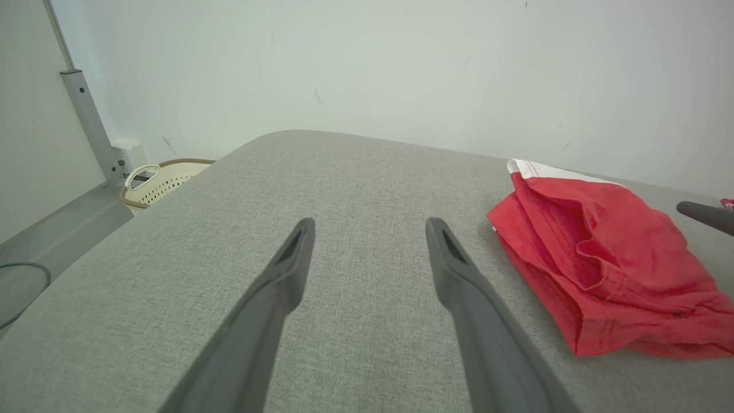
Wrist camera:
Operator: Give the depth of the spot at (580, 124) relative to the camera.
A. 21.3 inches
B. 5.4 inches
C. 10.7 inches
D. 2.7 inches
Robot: A
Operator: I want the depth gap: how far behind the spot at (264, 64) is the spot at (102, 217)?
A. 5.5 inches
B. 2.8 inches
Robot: A
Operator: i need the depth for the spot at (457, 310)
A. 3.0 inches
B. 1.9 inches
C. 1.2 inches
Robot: A
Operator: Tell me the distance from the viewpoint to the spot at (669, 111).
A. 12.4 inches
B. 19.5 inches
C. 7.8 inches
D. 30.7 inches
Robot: B
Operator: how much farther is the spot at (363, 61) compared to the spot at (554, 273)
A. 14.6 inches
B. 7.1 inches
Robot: A
